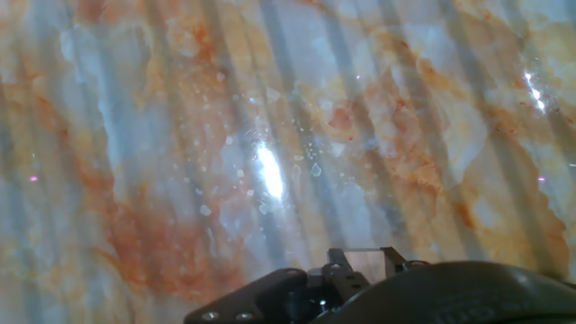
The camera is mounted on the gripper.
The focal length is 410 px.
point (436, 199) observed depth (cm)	29.8
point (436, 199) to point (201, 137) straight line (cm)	18.2
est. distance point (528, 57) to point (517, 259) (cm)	15.2
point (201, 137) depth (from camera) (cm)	31.4
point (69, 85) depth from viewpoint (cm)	32.6
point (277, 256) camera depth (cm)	29.7
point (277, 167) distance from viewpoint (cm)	30.7
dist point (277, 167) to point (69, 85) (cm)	18.0
